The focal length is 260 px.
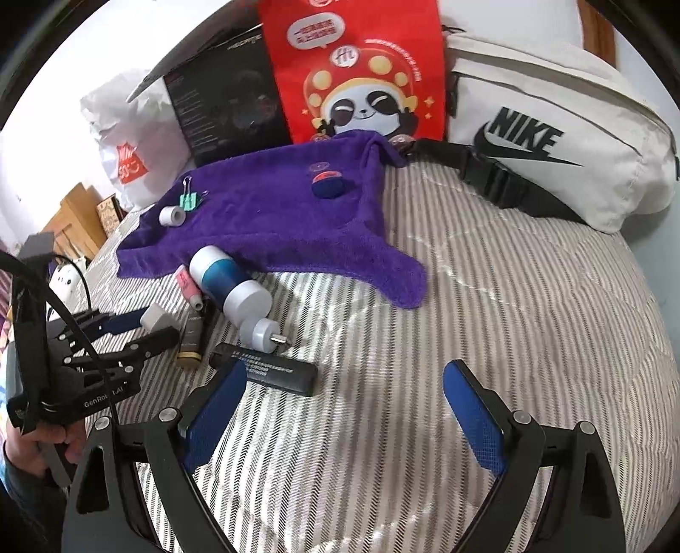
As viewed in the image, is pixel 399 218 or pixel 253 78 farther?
pixel 253 78

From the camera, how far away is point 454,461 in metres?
0.111

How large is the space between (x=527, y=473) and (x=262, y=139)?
1.543 feet

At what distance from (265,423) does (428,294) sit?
14.3 centimetres

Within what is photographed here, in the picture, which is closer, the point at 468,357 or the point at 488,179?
the point at 468,357

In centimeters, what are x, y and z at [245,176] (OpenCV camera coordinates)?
(-15.3, -17.3, 35.3)

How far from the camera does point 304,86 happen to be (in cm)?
27.6

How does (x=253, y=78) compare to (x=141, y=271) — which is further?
(x=253, y=78)

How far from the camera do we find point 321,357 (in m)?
0.167

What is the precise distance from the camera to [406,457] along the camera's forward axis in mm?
119

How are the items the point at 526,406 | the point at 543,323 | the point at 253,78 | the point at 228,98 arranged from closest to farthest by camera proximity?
the point at 526,406, the point at 543,323, the point at 253,78, the point at 228,98

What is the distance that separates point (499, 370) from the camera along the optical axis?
139mm

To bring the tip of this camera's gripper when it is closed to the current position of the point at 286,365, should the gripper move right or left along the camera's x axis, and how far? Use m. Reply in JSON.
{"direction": "left", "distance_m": 0.038}

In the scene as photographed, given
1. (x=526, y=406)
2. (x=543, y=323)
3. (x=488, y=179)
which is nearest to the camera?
(x=526, y=406)

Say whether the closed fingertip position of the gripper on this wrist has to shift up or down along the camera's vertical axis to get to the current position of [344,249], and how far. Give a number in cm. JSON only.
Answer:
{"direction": "up", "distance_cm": 6.5}

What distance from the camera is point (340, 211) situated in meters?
0.257

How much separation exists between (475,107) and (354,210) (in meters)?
0.215

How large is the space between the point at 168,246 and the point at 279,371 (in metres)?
0.185

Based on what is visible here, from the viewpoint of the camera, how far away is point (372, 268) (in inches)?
7.29

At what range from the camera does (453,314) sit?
0.170 meters

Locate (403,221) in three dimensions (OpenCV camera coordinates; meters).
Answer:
(0.056, -0.065, 0.241)

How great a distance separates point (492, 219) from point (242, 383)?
0.840 ft

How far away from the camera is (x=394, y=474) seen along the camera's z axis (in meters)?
0.113

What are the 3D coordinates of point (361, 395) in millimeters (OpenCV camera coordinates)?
(10, 63, 146)

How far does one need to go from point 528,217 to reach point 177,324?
1.200ft

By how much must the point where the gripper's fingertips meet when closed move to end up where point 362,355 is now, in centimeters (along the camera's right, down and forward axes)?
(0.9, 0.6, 3.4)

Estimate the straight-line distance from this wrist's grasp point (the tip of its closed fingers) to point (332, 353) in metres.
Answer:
0.040
